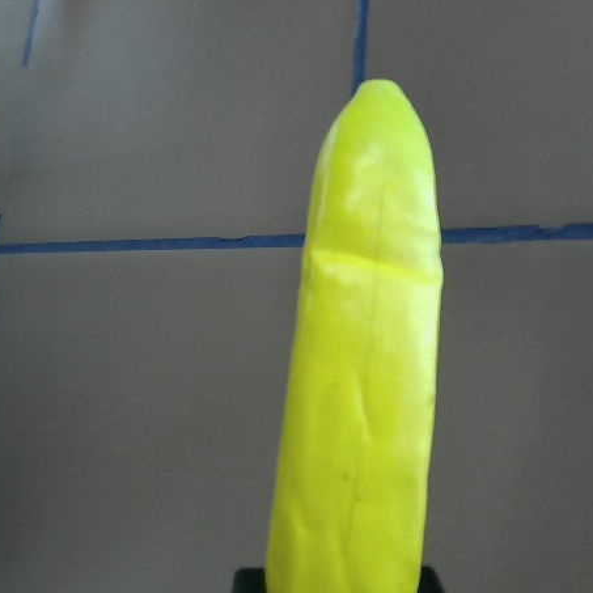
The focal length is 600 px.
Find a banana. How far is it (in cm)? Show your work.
Pixel: (348, 508)
Endpoints: (296, 333), (436, 347)
Size in pixels = √((436 − 296)² + (347 − 333)²) = 141 px
Physical size ≈ 2.9 cm
Distance = focal length × physical size ÷ size in pixels = 600 × 2.9 ÷ 141 = 12.3 cm
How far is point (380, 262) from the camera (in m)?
0.127
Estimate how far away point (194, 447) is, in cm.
45.7
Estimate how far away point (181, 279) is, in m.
0.496
